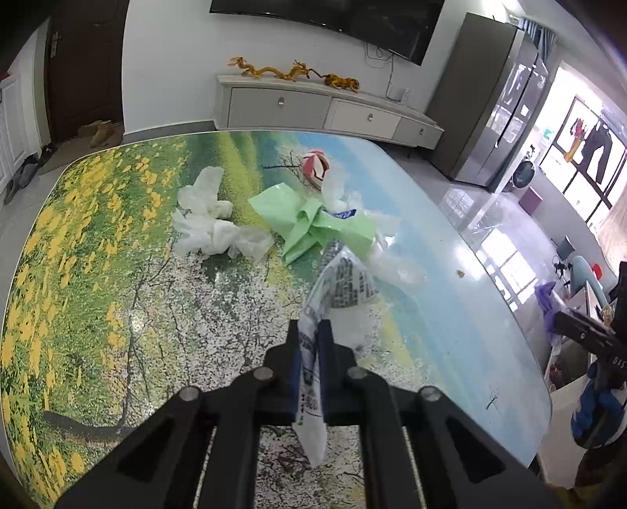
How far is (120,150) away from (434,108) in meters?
2.37

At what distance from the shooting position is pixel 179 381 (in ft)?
0.39

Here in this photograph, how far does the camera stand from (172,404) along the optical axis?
2.21 inches

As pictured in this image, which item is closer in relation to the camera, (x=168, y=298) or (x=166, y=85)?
(x=168, y=298)

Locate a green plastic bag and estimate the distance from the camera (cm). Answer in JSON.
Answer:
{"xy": [309, 223], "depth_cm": 18.6}

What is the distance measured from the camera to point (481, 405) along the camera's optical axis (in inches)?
5.84

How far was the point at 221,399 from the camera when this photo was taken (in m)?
0.07

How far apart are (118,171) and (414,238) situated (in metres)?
0.39

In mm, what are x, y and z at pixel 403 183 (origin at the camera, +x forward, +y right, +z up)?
(351, 150, 130)

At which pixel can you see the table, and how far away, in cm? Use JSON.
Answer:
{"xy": [117, 274], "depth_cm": 14.8}

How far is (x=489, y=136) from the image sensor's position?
4.677 ft

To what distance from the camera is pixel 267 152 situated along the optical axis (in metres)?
0.31

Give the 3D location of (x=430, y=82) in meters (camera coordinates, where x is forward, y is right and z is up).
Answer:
(1.482, 1.064, 1.616)

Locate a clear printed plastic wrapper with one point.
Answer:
(345,285)

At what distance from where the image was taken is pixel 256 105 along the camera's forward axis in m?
1.03

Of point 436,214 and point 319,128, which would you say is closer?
point 436,214

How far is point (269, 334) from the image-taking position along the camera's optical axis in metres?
0.16

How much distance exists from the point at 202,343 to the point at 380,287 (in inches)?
5.90

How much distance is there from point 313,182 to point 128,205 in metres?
0.21

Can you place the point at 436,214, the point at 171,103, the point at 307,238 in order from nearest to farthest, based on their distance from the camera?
the point at 307,238
the point at 436,214
the point at 171,103
